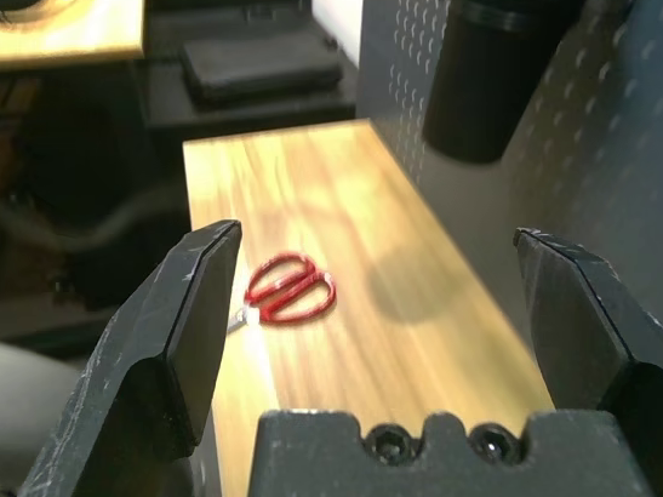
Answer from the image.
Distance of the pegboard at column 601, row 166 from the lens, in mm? It's roughly 330 mm from the lens.
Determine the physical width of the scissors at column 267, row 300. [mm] 92 mm, roughly.
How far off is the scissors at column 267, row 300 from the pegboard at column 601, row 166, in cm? About 32.3 cm.
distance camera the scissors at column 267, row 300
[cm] It's roughly 48.7 cm from the lens.
